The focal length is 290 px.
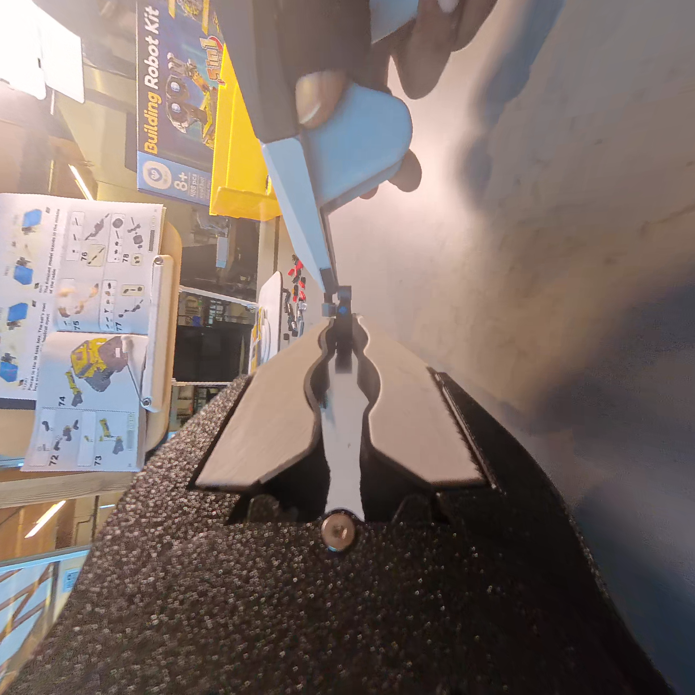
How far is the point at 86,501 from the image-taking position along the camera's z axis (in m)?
3.938

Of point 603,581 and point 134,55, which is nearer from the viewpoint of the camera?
point 603,581

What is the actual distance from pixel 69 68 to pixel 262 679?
82.2 cm

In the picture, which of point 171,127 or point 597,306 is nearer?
point 597,306

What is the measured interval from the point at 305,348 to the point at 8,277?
545 mm

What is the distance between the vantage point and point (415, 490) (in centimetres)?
6.5

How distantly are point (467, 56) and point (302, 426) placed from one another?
0.204m

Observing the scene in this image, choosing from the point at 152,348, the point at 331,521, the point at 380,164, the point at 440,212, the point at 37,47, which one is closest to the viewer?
the point at 331,521

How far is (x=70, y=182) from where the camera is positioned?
357.7 centimetres

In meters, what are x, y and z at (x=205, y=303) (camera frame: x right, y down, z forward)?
(-1.605, -0.492, 3.286)

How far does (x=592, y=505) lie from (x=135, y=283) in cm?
49.7

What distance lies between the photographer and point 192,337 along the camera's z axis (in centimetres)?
217.8

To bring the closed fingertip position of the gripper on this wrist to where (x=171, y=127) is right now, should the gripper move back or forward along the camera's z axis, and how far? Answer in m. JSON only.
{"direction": "forward", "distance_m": 0.367}

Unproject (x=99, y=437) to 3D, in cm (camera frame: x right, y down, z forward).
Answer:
(-32.4, 11.7, 38.0)

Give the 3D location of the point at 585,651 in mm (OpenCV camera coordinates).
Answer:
(32, 41, 40)

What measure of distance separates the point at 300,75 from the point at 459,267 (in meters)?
0.103

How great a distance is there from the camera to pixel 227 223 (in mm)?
1727

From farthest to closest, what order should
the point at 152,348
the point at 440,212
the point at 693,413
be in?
1. the point at 152,348
2. the point at 440,212
3. the point at 693,413

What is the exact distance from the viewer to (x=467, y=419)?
3.14 inches

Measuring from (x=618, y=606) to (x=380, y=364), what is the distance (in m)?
0.101

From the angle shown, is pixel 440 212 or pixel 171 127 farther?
pixel 171 127

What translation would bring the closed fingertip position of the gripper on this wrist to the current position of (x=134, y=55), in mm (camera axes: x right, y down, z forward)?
(-359, -476, 338)

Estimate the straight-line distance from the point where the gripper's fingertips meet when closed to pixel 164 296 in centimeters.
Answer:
35.7

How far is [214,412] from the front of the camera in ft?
0.268

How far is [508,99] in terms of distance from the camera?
131 millimetres

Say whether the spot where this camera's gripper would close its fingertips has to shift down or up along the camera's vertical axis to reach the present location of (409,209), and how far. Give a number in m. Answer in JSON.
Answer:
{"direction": "up", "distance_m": 0.074}

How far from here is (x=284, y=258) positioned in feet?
1.478
